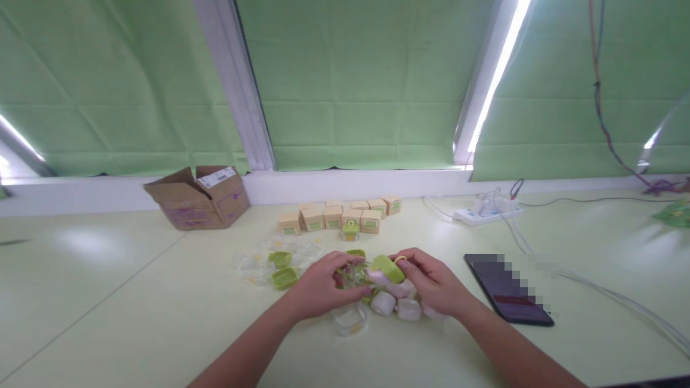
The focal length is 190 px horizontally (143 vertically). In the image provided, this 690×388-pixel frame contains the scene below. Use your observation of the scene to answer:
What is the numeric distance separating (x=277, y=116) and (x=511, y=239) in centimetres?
81.8

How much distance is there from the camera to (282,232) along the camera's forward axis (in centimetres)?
52.8

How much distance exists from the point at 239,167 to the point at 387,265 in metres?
0.753

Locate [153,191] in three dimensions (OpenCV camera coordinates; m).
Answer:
(-0.478, -0.008, 0.506)

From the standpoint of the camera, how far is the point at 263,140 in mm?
676

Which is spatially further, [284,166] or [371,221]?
[284,166]

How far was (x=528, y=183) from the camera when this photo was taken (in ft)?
2.259

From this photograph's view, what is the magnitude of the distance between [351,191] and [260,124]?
1.414 feet

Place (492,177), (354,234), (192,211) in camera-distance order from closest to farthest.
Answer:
(354,234), (192,211), (492,177)

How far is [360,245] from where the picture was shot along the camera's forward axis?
50.3 cm

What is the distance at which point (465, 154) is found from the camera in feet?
2.423

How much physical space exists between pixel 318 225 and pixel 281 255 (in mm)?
151

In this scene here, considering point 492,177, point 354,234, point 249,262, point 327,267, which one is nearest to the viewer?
point 327,267

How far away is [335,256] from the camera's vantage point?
1.037 feet

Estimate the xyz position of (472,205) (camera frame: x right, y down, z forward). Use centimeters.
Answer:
(40.0, 4.8, 59.2)

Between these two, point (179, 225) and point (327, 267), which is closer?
point (327, 267)

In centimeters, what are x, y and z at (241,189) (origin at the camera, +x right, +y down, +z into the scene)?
(-34.6, -1.9, 66.3)

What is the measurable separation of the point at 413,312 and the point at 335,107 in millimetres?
762

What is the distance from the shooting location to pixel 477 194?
2.511 feet

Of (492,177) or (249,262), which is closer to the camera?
(249,262)

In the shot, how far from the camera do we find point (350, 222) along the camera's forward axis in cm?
50.1

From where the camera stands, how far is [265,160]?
718 millimetres

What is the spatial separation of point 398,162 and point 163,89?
0.864 meters
